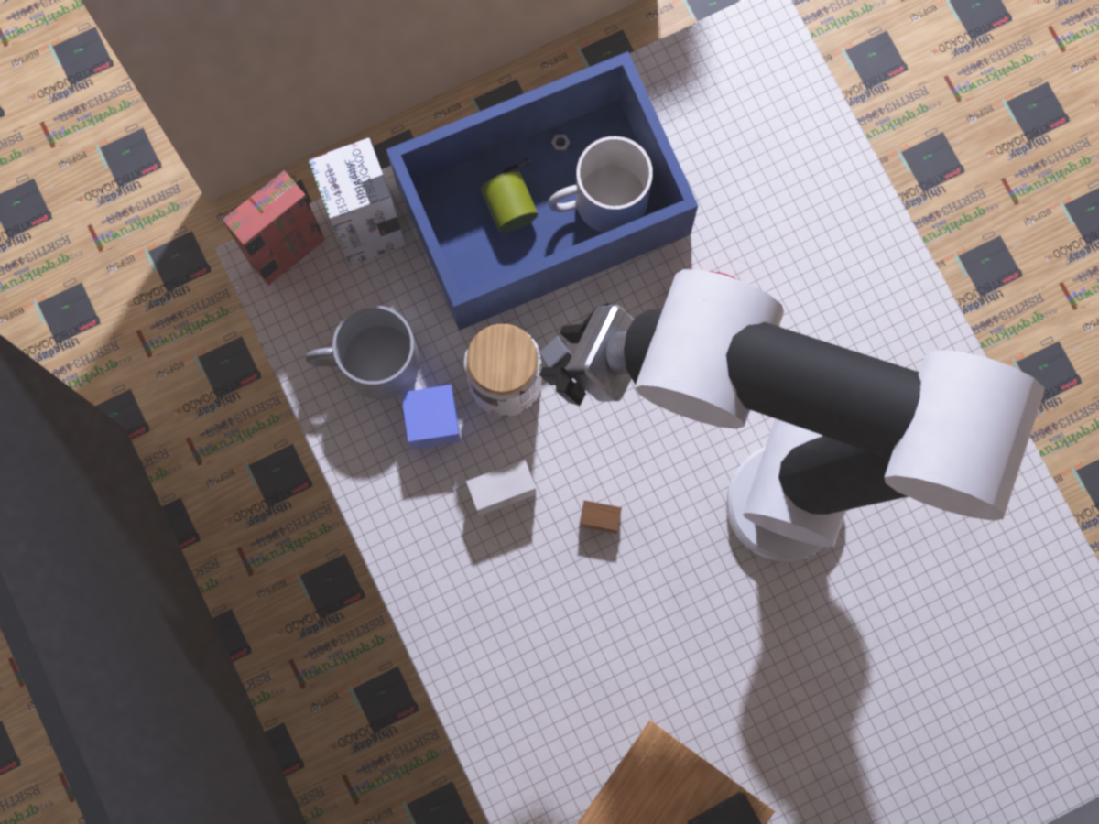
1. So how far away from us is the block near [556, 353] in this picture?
1.81 metres.
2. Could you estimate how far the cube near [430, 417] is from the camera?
2.13 metres.
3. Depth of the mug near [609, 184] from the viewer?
2.24 metres.
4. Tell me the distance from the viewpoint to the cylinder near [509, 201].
2.18 metres.
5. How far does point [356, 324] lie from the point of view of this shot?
2.17 metres.
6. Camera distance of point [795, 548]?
2.13 metres.
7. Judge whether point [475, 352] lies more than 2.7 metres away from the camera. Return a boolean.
False
